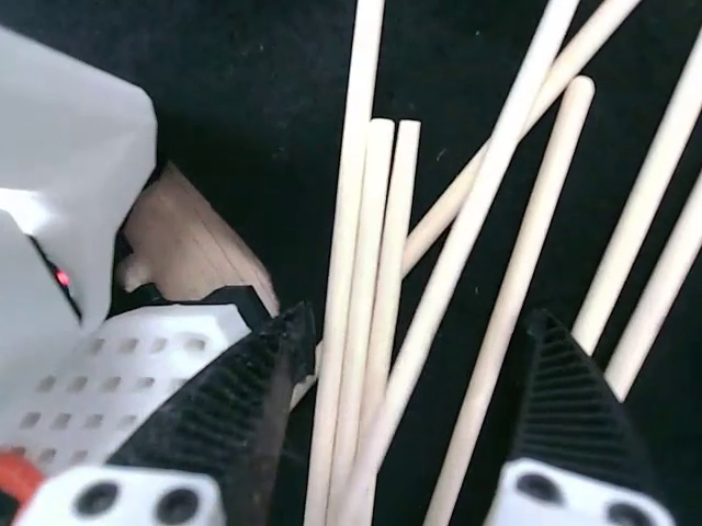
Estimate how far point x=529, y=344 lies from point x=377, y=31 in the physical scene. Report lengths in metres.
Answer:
0.079 m.
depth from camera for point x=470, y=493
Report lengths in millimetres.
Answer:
126 mm.
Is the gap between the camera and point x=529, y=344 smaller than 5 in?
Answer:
Yep.
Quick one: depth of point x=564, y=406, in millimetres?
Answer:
91 mm.
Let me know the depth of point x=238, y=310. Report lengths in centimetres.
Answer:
12.6 cm.
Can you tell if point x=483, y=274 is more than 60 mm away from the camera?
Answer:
Yep.
